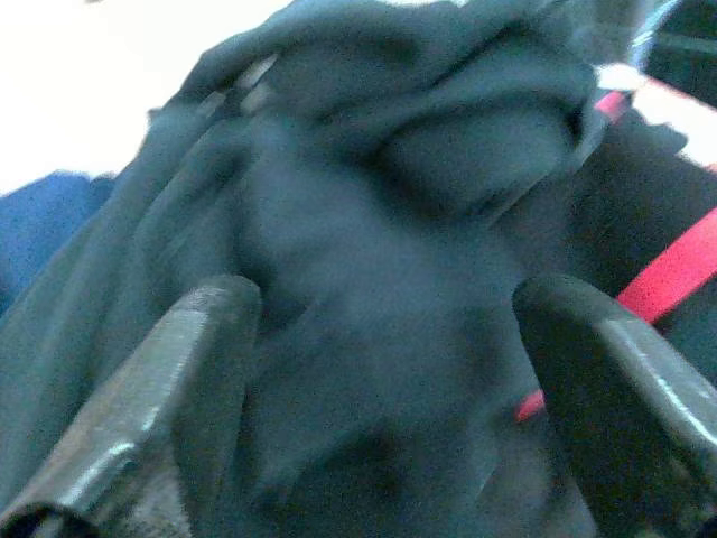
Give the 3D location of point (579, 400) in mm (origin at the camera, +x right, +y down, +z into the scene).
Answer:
(37, 22, 76)

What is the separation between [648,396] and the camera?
0.200ft

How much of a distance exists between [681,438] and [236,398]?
0.067 m

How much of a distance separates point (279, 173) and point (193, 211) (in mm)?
28

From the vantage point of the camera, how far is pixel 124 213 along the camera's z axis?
0.451 feet

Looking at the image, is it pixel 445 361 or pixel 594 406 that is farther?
pixel 445 361

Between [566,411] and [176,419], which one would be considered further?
[566,411]

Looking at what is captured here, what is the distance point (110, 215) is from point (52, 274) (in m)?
0.027

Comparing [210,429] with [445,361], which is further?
[445,361]

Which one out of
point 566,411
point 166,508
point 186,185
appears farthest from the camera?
point 186,185

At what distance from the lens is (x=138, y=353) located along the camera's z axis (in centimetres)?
6.4

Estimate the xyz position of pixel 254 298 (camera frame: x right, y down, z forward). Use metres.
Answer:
(-0.022, 0.006, 0.092)

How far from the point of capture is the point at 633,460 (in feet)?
0.207

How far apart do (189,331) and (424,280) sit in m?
0.062

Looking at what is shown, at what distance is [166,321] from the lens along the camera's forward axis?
0.234 feet

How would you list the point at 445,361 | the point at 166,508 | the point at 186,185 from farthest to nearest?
the point at 186,185 > the point at 445,361 > the point at 166,508

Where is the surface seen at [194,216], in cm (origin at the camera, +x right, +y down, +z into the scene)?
(-4.8, -1.5, 12.9)

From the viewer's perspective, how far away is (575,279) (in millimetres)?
88

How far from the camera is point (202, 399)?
0.066 m

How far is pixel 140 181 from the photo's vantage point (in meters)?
0.143

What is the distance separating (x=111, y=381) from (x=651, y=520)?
74 mm

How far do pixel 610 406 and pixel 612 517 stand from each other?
0.017 meters

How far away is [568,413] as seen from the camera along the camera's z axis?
0.080m
